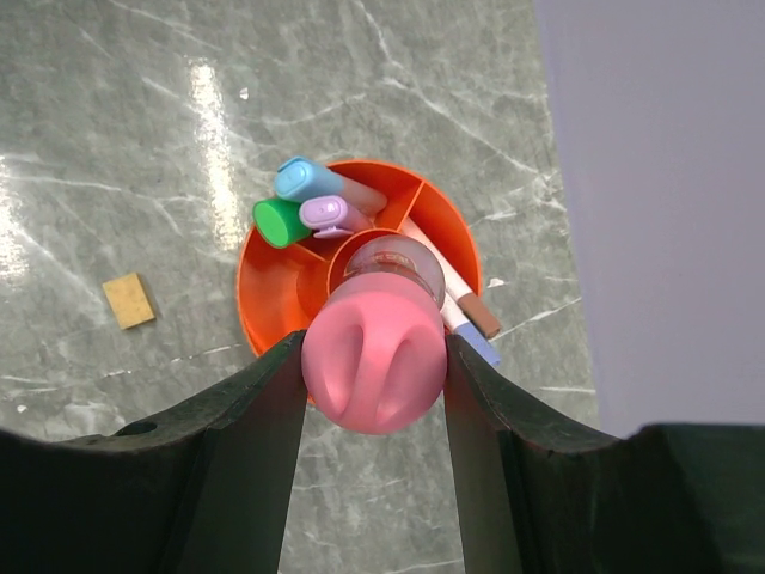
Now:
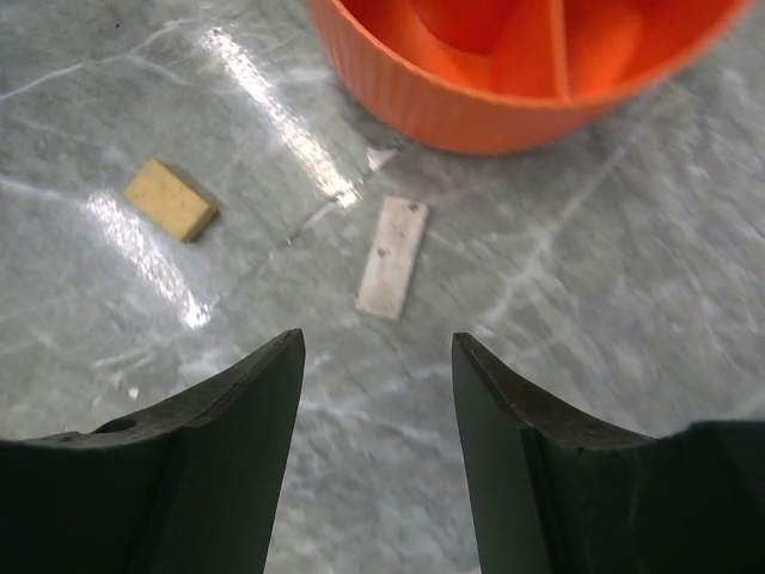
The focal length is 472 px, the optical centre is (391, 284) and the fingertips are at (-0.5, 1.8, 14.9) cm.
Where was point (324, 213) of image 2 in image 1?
[221, 350]
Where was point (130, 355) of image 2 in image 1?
[36, 382]
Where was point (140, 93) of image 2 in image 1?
[148, 225]
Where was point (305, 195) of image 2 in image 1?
[215, 334]
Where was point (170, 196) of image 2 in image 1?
[132, 300]
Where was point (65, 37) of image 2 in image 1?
[120, 169]
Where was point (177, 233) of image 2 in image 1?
[122, 323]
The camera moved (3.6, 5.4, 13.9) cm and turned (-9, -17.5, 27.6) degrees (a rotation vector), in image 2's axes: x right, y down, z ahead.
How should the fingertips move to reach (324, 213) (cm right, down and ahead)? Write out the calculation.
Match in image 1: (221, 350)
Lens distortion: small
With the camera's turn undone = (221, 350) rotated by (9, 17.5, -27.6) degrees = (397, 310)
Parallax in y = 310 − 213 = 97 px
Pixels from centre = 310 − 284 = 26 px
Depth = (focal length × move down − pixels from centre × move ahead) ÷ parallax = (472 × 5.4 − 26 × 13.9) ÷ 97 = (2548.8 − 361.4) ÷ 97 = 2187.4 ÷ 97 = 22.6 cm
Right of the camera = (x − centre x) × depth ÷ focal length = (324 − 391) × 22.6 ÷ 472 = -3.2 cm
Down from the camera = (y − centre y) × depth ÷ focal length = (213 − 284) × 22.6 ÷ 472 = -3.4 cm
Offset = (right, down, depth) − fingertips = (-3.2, -3.4, 22.6) − (-0.5, 1.8, 14.9) = (-2.7, -5.2, 7.7) cm
Would closing now pinch that exact spot? no
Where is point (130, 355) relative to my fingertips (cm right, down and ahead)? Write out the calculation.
Match in image 1: (36, 382)
Lens distortion: small
With the camera's turn undone = (36, 382) rotated by (9, 17.5, -27.6) degrees = (280, 396)
Parallax in x = 280 − 130 = 150 px
Pixels from centre = 280 − 391 = -111 px
Depth = (focal length × move right − pixels from centre × move ahead) ÷ parallax = (472 × 3.6 − (-111) × 13.9) ÷ 150 = (1699.2 − (-1542.9)) ÷ 150 = 3242.1 ÷ 150 = 21.6 cm
Right of the camera ≈ -12.1 cm
Down from the camera ≈ 3.3 cm
Offset = (right, down, depth) − fingertips = (-12.1, 3.3, 21.6) − (-0.5, 1.8, 14.9) = (-11.6, 1.5, 6.7) cm
Would closing now pinch that exact spot? no
